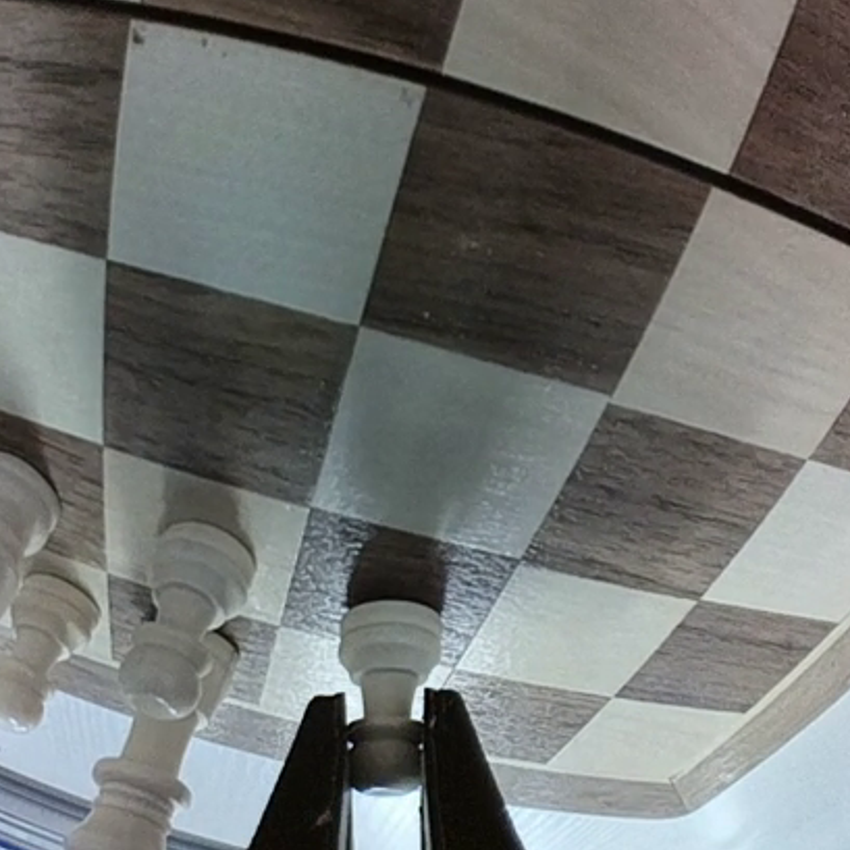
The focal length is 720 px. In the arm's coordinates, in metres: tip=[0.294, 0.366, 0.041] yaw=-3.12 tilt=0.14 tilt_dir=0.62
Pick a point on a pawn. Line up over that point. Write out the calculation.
Pawn: pixel (55, 614)
Going straight down, the gripper lands at: (387, 724)
Offset right in the image ≈ -0.060 m
Offset up in the image ≈ -0.002 m
Image right, in the arm's axes = (cos(yaw), sin(yaw)) = (cos(-3.12), sin(-3.12)) = (-1.000, -0.022)
Image up, in the arm's axes = (-sin(yaw), cos(yaw)) = (0.022, -1.000)
Move = offset right × image right + offset up × image up = -0.060 × (-1.000, -0.022) + (-0.002) × (0.022, -1.000) = (0.060, 0.003) m
New position = tip + move = (0.294, 0.366) + (0.060, 0.003) = (0.354, 0.369) m
Length of the move = √(0.060² + 0.003²) = 0.060 m
Already lined up (within 0.02 m)? 0.060 ≥ 0.02, so no
